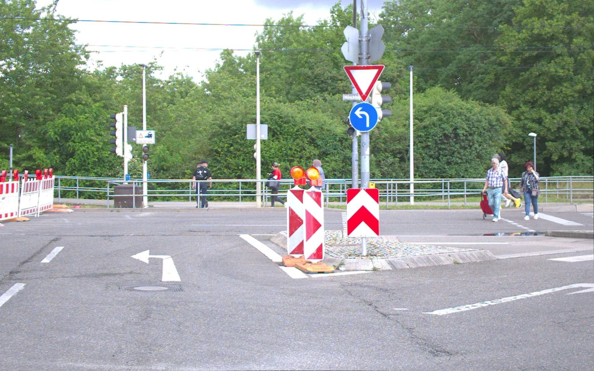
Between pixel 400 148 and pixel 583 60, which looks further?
pixel 583 60

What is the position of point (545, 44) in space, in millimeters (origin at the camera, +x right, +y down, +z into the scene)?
(17113, -9348, 72529)

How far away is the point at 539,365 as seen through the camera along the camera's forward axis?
337 inches

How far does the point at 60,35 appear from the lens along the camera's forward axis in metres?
50.5

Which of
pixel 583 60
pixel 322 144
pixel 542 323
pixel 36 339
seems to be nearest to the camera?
pixel 36 339

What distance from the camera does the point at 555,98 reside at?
70.9 meters

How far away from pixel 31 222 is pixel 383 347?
19698 millimetres

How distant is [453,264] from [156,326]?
7.24 m

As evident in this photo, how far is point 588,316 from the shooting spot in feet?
37.2

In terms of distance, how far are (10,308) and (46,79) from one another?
1558 inches

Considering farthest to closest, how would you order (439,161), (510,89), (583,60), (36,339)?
(510,89)
(583,60)
(439,161)
(36,339)

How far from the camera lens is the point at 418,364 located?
856 centimetres

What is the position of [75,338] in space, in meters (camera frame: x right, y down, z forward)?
(-1.99, 1.41, 9.63)

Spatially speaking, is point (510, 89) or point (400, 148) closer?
point (400, 148)

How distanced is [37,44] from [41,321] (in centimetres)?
4133

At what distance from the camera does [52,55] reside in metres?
50.8

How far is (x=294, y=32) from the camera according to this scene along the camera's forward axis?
75.7 meters

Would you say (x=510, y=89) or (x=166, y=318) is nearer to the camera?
(x=166, y=318)

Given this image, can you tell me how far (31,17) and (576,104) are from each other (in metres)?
38.8

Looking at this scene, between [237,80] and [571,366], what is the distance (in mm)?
66572

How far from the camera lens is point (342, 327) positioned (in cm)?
1037

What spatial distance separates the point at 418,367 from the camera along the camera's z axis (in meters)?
8.37

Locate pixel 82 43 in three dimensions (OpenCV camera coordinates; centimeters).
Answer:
(-1110, -717, 5545)
